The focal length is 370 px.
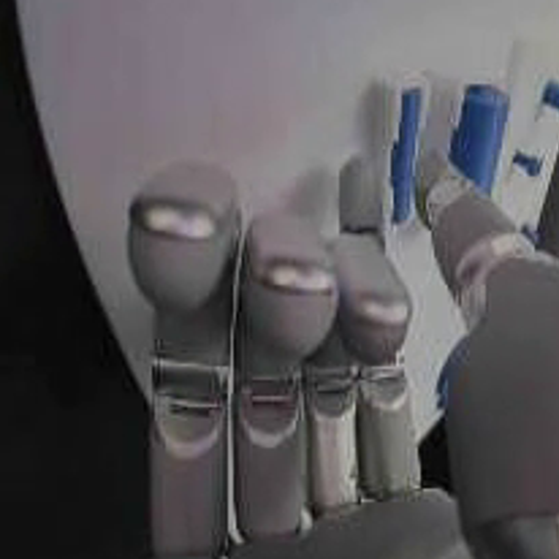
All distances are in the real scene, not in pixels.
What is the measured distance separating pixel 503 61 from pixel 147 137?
0.189 m

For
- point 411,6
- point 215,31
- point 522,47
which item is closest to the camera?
point 215,31

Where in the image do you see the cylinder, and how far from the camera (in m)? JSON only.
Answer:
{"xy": [481, 134], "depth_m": 0.139}

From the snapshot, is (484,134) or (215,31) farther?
(484,134)

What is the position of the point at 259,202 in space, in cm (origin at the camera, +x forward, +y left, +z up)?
(13.2, 0.8, 2.2)

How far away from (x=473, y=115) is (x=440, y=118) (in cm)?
2.7

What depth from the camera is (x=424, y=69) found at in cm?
14.4

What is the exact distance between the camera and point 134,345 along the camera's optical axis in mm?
128

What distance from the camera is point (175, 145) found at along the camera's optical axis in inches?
4.24

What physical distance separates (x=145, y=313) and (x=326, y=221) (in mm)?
77

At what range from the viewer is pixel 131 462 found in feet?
0.488

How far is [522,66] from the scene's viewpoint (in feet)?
0.589

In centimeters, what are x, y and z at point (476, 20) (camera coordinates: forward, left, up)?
(14.4, -8.9, 10.6)

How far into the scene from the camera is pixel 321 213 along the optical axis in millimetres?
151

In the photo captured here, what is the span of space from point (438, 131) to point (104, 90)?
0.486 feet

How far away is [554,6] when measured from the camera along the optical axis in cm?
17.2

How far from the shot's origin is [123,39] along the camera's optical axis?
0.286ft

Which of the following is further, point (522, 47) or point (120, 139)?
point (522, 47)
